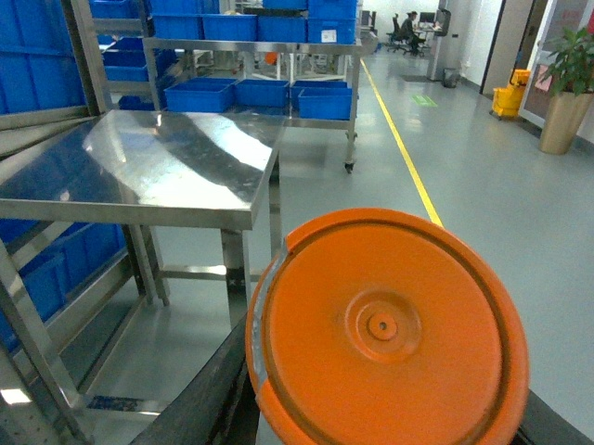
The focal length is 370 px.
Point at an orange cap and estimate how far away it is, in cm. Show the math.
Location: (386, 338)
Edges: (247, 327), (521, 327)
Apparent size = 521 − 247 = 274 px
Real size ≈ 4.8 cm
Depth = focal length × real size ÷ apparent size = 370 × 4.8 ÷ 274 = 6.5 cm
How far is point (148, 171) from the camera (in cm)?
75.1
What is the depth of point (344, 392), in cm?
6.4
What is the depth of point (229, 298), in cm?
71.0
